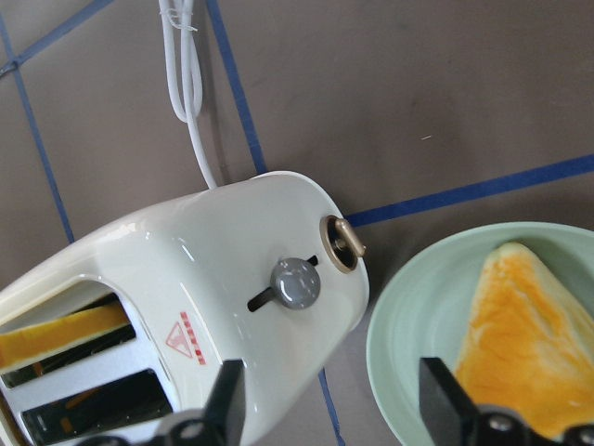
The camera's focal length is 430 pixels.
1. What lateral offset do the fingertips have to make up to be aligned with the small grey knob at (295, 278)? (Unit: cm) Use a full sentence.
The TCP must translate sideways to align with the small grey knob at (295, 278), by 1.3 cm left.
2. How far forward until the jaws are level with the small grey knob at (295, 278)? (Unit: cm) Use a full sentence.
The forward offset of the small grey knob at (295, 278) from the gripper's fingertips along the gripper's axis is 3.5 cm.
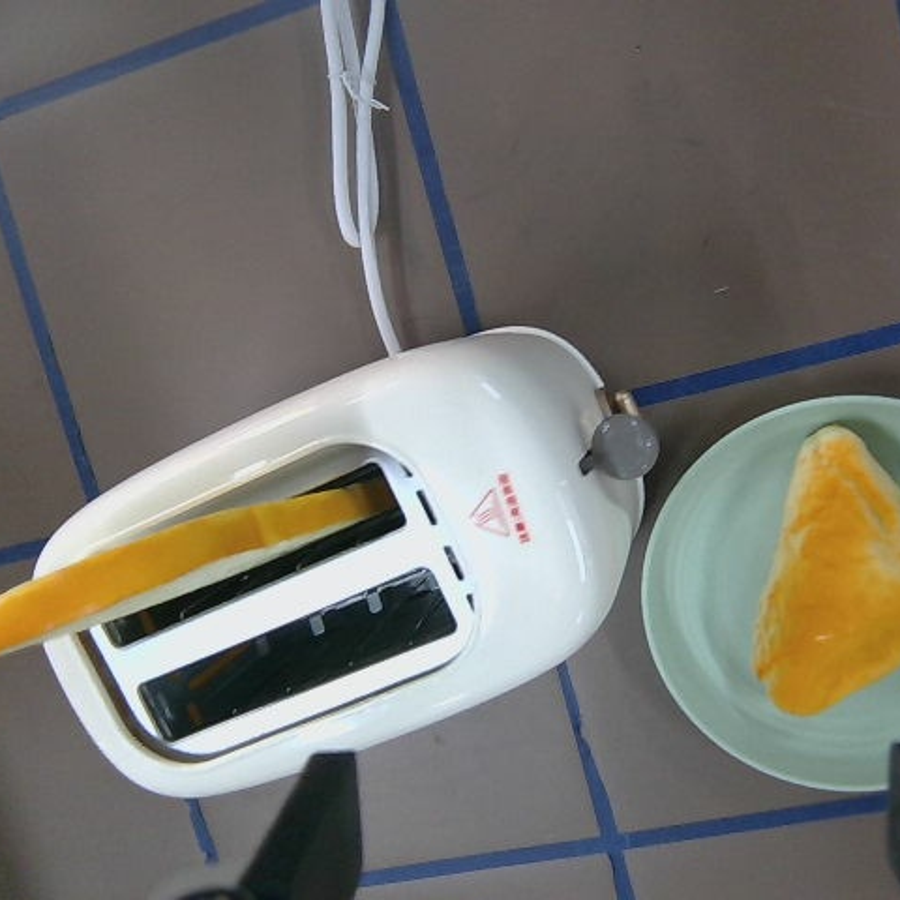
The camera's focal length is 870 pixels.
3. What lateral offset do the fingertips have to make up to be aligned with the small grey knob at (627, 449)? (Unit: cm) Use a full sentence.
The TCP must translate sideways to align with the small grey knob at (627, 449), by 1.4 cm right.
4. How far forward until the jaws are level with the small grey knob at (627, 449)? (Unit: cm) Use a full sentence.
The forward offset of the small grey knob at (627, 449) from the gripper's fingertips along the gripper's axis is 15.8 cm.
